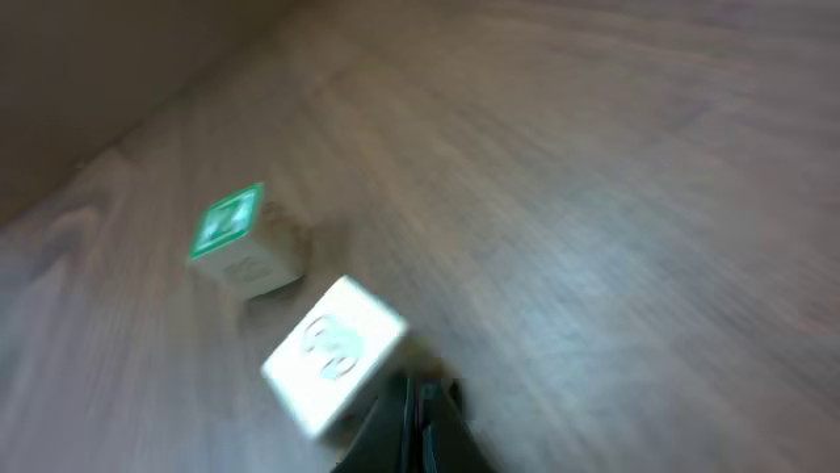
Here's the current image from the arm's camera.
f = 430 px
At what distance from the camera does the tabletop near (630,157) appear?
Around 130 millimeters
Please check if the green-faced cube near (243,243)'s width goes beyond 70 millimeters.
No
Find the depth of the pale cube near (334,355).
Around 84 millimeters
